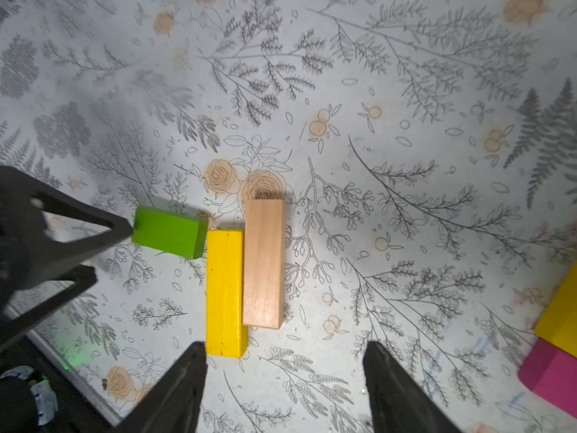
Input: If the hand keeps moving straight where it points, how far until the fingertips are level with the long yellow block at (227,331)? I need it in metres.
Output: roughly 0.067 m
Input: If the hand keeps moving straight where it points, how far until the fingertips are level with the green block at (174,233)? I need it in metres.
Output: roughly 0.108 m
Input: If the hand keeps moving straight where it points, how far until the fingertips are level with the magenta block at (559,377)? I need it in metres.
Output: roughly 0.025 m
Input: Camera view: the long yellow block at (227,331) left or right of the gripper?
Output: left
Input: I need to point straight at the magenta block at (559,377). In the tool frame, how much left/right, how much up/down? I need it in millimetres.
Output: 158 mm to the right, 53 mm down
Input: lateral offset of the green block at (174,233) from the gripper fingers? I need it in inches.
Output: 3.6 in to the left
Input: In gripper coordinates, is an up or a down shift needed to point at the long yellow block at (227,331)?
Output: down
